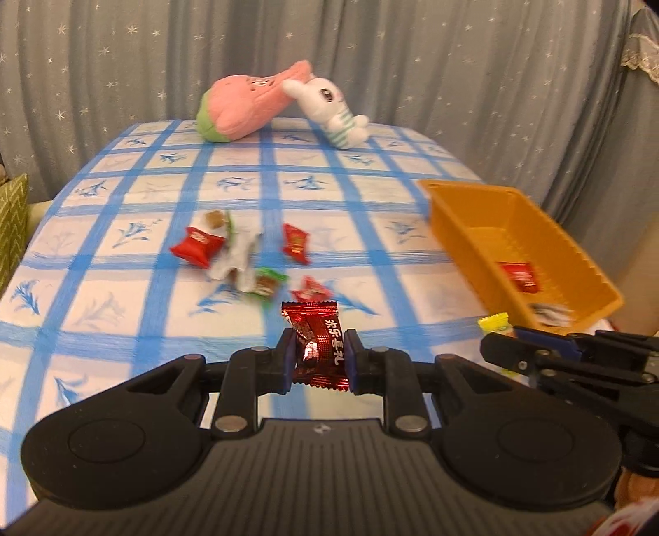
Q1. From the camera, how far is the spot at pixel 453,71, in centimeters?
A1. approximately 73.4 cm

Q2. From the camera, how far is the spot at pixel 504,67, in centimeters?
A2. approximately 76.3 cm

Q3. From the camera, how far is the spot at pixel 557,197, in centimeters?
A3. approximately 107.5 cm

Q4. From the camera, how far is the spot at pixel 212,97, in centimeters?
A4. approximately 48.9 cm

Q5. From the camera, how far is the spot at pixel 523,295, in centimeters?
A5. approximately 33.1 cm

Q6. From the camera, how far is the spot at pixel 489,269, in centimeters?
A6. approximately 27.4 cm

